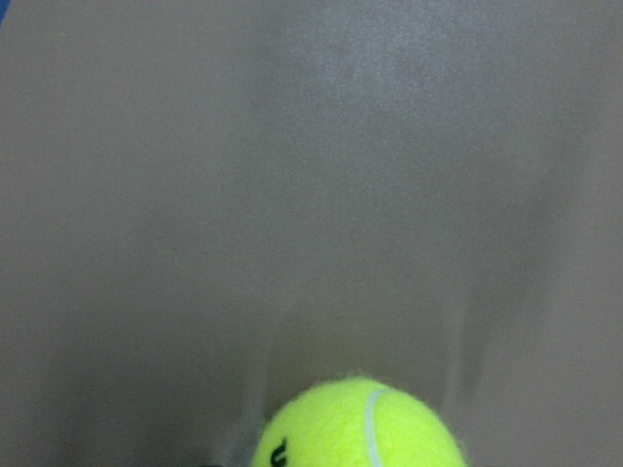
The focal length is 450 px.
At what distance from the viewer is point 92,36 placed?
0.161 m

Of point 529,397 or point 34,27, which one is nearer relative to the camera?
point 34,27

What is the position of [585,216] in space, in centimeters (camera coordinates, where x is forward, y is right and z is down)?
(17.9, 10.9, -0.6)

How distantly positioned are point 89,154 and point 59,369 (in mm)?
80

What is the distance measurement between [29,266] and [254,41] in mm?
116

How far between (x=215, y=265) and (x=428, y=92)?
4.10 inches

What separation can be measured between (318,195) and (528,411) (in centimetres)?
12.1

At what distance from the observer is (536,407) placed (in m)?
0.181

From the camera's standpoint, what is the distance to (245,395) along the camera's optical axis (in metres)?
0.171

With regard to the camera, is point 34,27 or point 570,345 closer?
point 34,27

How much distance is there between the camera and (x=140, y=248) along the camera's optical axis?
6.54 inches

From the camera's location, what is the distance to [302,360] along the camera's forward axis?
0.172 meters

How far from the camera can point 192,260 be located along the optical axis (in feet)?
0.550

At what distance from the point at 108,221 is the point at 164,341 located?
4.9 cm

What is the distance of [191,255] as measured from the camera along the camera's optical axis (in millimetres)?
167

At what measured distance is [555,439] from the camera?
18.2cm

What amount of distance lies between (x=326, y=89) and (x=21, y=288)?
13.4 cm

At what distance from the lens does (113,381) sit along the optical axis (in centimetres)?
16.7

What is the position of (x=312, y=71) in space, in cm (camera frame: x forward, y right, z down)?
(16.8, 0.0, -6.0)

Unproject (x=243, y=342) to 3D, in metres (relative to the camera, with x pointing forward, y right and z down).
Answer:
(0.170, -0.026, 0.042)
